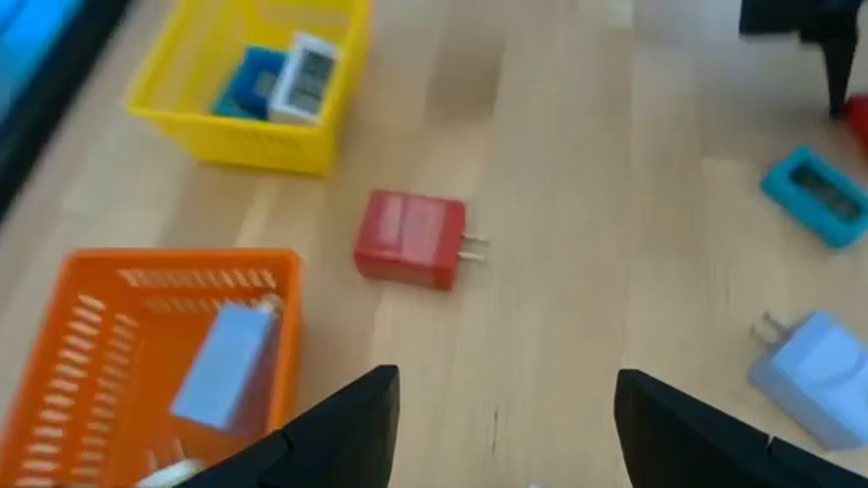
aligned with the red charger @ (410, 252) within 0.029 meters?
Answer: No.
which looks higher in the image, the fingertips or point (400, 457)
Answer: The fingertips.
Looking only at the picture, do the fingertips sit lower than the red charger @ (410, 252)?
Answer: Yes.
